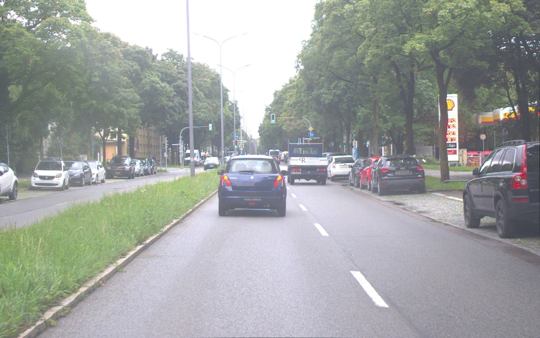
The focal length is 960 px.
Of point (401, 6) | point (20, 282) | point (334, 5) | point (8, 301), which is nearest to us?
point (8, 301)

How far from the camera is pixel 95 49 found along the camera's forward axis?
5147 cm

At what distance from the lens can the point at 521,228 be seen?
676 inches

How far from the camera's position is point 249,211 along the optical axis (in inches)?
913

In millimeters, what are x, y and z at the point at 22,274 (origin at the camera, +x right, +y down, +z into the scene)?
(-2155, 949, 8435)

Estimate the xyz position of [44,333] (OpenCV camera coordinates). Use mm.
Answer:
(-1831, 1359, 7886)

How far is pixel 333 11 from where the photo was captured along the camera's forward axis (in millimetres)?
44998

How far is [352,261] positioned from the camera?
46.2ft

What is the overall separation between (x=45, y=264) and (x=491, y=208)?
11.7 metres

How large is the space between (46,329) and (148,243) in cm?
707

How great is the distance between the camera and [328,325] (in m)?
8.67

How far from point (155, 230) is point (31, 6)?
36747 millimetres

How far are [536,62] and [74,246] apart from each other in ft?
148

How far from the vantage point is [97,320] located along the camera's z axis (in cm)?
876

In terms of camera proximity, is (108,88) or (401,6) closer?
(401,6)

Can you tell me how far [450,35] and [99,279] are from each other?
84.2 ft

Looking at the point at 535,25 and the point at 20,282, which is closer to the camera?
the point at 20,282

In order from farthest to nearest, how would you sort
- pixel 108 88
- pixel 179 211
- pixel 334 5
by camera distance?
pixel 108 88
pixel 334 5
pixel 179 211

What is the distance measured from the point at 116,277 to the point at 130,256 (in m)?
1.74

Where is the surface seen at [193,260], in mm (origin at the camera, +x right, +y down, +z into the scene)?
(-1095, 1369, 14065)

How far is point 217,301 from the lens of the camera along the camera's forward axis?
10.0 meters

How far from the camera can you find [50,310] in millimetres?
8469

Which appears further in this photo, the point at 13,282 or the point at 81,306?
the point at 81,306
